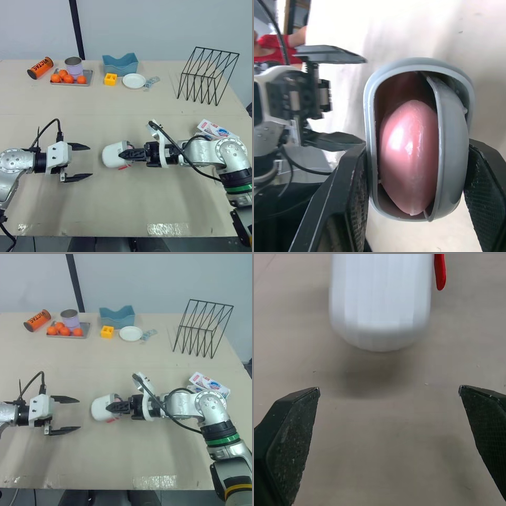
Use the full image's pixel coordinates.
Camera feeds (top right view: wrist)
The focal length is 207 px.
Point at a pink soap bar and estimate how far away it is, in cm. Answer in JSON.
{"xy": [409, 153], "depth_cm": 6.6}
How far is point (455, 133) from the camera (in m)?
0.068
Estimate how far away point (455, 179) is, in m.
0.071
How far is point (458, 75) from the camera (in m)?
0.074
